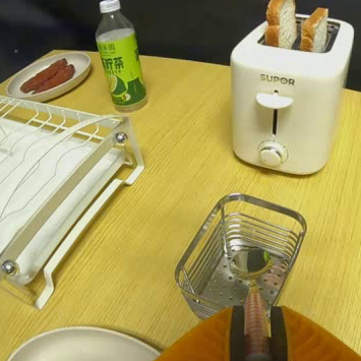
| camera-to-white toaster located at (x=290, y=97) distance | 0.307 metres |
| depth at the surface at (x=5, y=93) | 0.680 metres |
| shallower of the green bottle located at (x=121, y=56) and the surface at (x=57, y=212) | The surface at (x=57, y=212) |
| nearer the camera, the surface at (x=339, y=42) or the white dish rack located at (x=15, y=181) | The surface at (x=339, y=42) |
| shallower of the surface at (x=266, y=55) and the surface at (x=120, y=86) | The surface at (x=266, y=55) |
